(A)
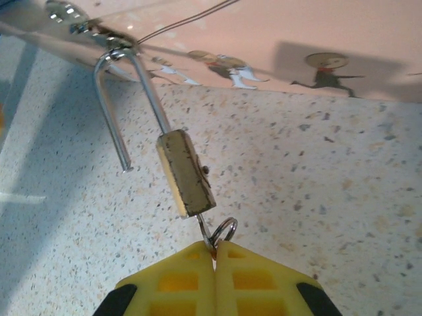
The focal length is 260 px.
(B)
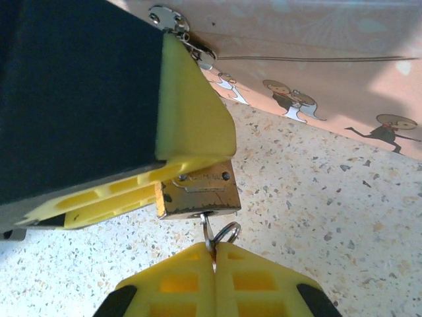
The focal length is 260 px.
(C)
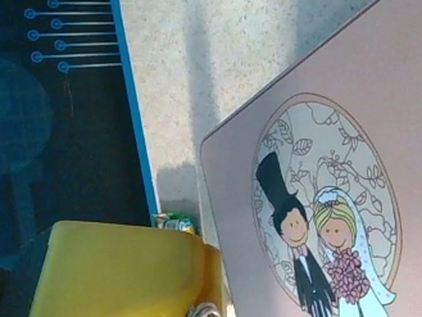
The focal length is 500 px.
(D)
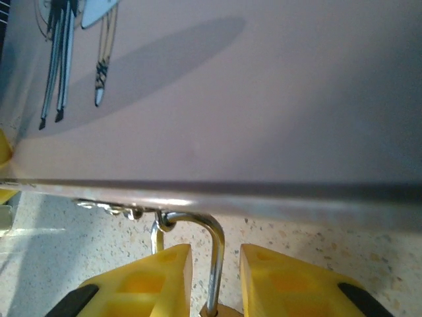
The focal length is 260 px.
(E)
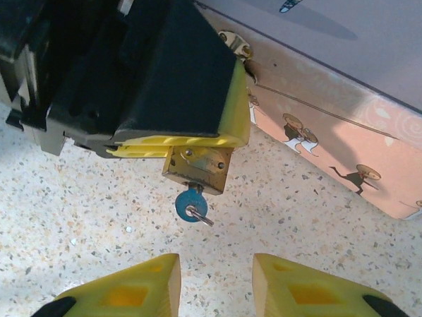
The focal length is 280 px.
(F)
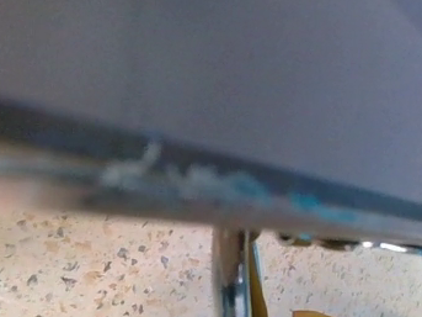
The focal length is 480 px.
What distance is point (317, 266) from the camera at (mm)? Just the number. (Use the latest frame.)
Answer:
199
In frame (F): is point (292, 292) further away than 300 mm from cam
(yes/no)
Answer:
No.
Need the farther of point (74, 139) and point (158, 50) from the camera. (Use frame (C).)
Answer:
point (74, 139)
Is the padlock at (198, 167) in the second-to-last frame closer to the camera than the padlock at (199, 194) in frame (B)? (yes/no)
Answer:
No.
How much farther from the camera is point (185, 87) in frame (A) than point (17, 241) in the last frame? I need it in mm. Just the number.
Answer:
52
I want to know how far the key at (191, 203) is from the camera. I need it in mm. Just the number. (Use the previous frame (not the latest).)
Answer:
129
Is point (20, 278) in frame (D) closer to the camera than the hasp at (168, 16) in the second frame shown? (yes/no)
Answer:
No.
